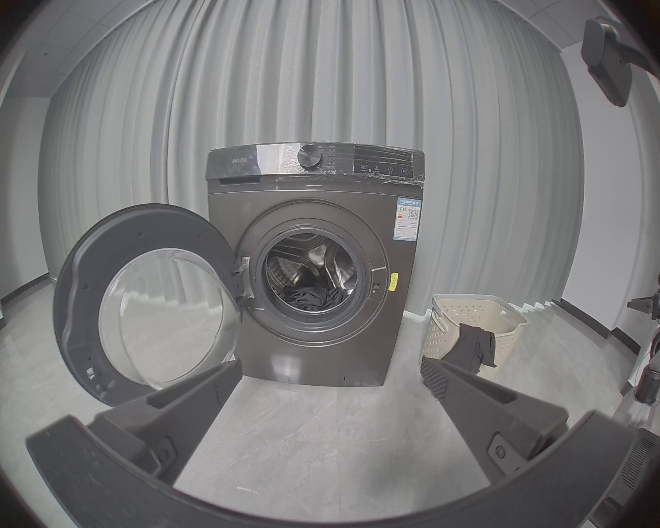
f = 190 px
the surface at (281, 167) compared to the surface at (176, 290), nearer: the surface at (281, 167)
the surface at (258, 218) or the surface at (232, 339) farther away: the surface at (258, 218)
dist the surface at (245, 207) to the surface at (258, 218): 5 centimeters
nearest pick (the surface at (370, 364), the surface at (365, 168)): the surface at (365, 168)
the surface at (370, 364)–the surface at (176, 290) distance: 131 centimeters
